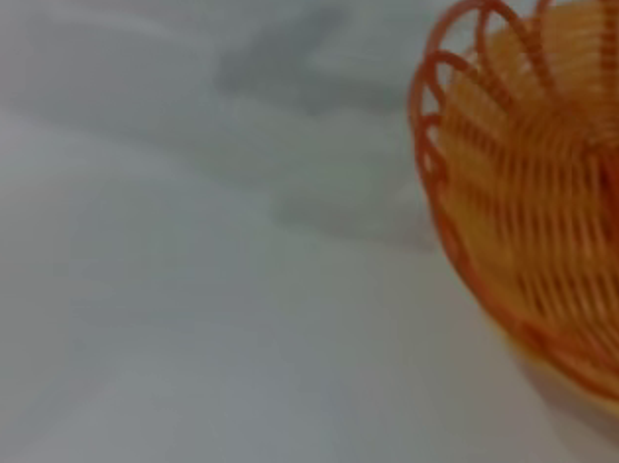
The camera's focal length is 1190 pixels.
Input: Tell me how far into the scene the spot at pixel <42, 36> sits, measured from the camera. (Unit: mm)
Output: Somewhere near 497 mm.
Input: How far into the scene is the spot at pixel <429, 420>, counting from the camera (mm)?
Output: The spot at pixel <429, 420> sits about 318 mm away.
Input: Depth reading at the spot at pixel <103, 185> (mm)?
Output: 418 mm, roughly.
